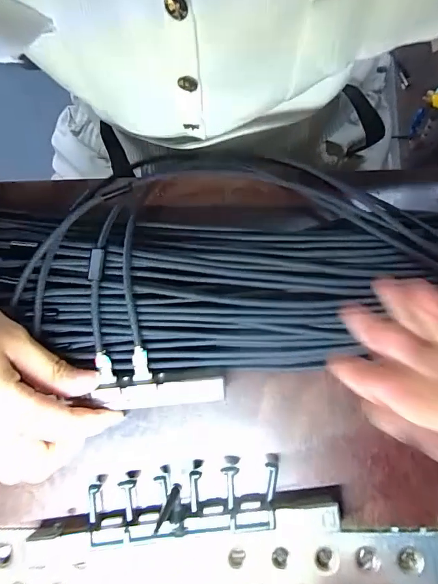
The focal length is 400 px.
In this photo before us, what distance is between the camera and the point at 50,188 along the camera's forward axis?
28.5 centimetres

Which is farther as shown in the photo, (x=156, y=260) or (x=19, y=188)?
(x=19, y=188)

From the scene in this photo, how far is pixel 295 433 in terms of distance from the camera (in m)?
0.25

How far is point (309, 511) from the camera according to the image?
22.6 centimetres

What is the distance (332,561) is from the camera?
237 millimetres

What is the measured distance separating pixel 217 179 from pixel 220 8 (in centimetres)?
10.7

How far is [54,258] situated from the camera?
0.25m

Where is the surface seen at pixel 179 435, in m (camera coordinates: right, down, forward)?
(-0.025, 0.092, 0.256)

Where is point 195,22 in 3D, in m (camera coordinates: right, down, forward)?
(-0.011, -0.130, 0.193)

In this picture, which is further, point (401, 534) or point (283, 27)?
point (401, 534)

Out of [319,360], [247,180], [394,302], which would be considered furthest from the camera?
[247,180]

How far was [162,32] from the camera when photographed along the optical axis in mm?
196

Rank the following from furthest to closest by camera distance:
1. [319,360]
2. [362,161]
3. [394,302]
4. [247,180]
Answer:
[362,161] → [247,180] → [319,360] → [394,302]

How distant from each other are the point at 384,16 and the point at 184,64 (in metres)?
0.10

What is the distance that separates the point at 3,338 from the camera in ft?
0.68

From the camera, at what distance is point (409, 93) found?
730 millimetres

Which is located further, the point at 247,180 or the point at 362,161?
the point at 362,161

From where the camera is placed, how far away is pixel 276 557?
0.24m

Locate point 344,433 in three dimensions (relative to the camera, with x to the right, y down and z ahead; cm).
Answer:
(7.8, 8.8, 24.7)

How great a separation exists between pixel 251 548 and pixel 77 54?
291mm

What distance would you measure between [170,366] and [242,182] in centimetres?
13.6

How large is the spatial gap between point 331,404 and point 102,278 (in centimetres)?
16.2
